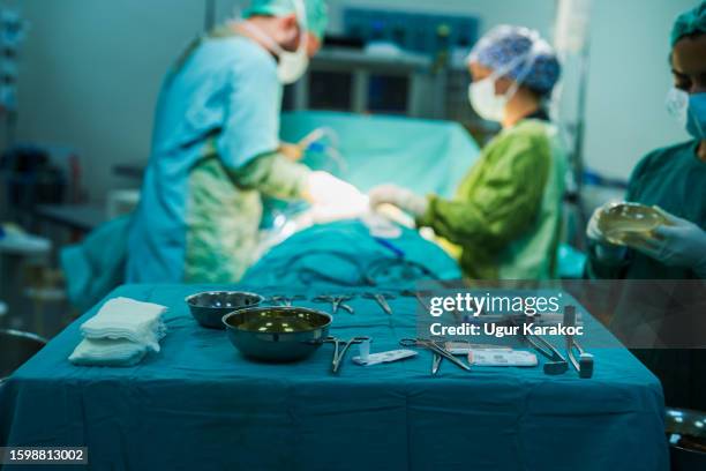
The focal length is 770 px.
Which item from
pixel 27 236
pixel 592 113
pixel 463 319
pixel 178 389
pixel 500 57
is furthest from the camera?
pixel 592 113

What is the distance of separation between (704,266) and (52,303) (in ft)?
13.5

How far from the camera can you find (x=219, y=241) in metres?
3.01

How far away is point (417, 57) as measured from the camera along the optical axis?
4.50 metres

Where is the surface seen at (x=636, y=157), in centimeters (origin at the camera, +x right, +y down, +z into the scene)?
(155, -43, 422)

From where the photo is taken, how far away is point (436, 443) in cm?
129

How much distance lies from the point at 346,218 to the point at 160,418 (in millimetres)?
1717

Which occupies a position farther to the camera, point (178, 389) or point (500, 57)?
point (500, 57)

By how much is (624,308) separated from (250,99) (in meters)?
1.58

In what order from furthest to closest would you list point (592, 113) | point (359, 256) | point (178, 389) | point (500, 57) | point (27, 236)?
point (592, 113), point (27, 236), point (500, 57), point (359, 256), point (178, 389)

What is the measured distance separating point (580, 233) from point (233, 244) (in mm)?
1846

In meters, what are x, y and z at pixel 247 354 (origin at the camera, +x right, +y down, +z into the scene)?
(-0.19, 0.21, 1.36)

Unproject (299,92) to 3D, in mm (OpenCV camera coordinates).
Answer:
(-321, -852, 4602)

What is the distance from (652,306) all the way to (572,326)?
54 cm

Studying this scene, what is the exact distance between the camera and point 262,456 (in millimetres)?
1284

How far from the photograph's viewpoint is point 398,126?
13.6 feet

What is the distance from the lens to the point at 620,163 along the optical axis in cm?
479

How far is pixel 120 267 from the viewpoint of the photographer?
3.27m

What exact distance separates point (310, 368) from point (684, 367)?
3.37ft

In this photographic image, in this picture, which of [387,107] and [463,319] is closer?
[463,319]

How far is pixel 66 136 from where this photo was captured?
18.1 ft

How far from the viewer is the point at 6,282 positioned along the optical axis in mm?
4340
